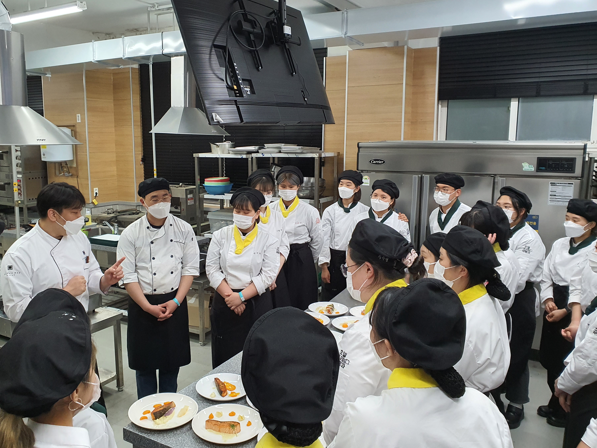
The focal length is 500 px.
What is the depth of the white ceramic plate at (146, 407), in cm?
203.9
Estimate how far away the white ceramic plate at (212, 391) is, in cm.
229.5
